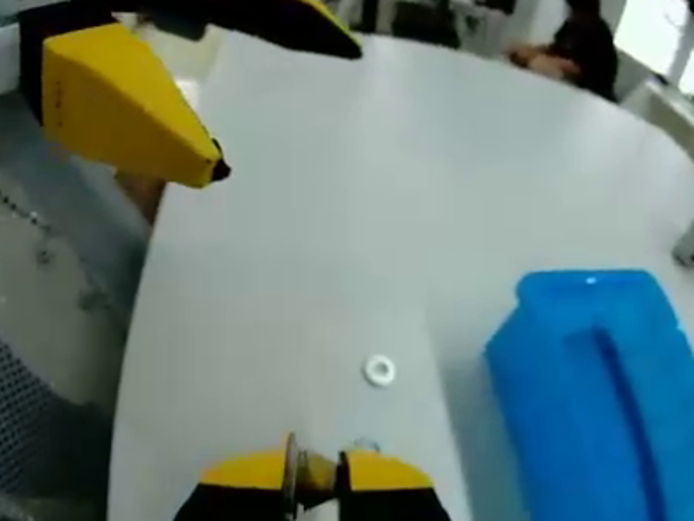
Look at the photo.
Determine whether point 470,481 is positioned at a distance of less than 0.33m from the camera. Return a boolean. true
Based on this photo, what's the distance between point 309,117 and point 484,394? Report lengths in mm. Estimated: 271mm.
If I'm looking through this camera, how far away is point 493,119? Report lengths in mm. Estimated at 404mm.
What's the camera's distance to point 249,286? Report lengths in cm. About 19.1cm.
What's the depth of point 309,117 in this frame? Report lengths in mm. Close to 325mm.
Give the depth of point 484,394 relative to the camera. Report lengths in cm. 17.1cm or so.
